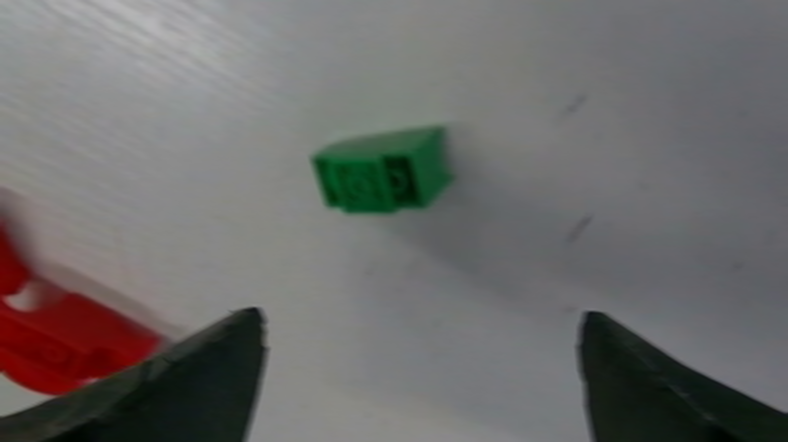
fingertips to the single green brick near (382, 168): 41 millimeters
